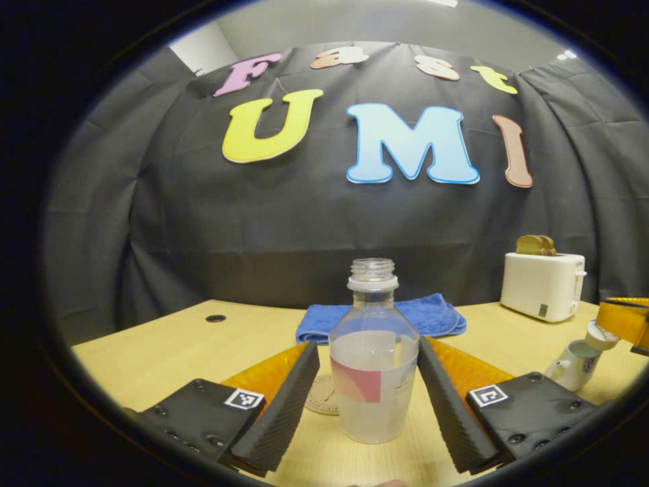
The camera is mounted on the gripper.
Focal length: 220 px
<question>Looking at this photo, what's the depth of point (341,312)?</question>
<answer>50.1 cm</answer>
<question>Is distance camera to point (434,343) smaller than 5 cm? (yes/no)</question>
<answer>no</answer>
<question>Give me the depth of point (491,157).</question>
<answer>47.0 cm</answer>
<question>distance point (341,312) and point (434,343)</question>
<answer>39.8 cm</answer>
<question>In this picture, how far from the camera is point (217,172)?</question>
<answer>62.7 cm</answer>
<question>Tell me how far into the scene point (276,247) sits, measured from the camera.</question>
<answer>58.9 cm</answer>
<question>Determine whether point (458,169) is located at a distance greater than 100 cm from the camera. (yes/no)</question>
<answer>no</answer>
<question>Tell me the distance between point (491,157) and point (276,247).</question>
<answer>72.2 cm</answer>
